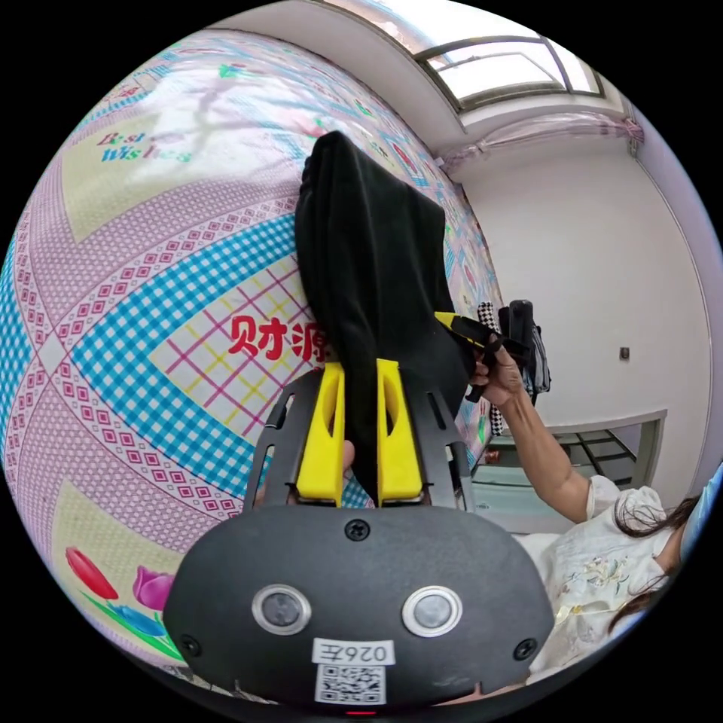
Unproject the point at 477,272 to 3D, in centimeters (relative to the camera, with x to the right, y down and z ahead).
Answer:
(52.5, -44.8, 84.4)

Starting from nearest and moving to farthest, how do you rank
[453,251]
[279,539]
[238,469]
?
[279,539] < [238,469] < [453,251]

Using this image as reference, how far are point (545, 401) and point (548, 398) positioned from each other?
0.026 m

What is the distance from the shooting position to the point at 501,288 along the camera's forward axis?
1.310 metres

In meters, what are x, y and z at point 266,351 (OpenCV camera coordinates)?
(-0.063, -0.011, 0.126)

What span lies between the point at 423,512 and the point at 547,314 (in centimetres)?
165.0

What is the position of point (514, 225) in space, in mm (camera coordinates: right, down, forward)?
(1128, -1083, 1142)

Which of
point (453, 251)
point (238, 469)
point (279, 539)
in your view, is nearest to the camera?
point (279, 539)

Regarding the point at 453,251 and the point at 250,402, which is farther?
the point at 453,251

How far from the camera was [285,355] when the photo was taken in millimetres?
136

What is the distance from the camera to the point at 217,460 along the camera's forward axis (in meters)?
0.094

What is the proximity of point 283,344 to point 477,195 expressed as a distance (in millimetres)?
2102

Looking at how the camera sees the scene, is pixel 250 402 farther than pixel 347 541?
Yes

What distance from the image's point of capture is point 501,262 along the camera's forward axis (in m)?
1.274

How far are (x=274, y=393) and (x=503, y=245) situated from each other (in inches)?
72.14

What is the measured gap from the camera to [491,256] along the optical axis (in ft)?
4.344

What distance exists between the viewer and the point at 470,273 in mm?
704

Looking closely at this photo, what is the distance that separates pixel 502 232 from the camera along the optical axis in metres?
1.220

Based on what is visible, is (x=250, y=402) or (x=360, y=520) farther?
(x=250, y=402)

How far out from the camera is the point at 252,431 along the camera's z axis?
113 millimetres

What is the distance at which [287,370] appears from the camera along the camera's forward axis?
0.451 feet

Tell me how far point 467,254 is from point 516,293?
815mm

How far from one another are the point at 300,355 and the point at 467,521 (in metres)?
0.135
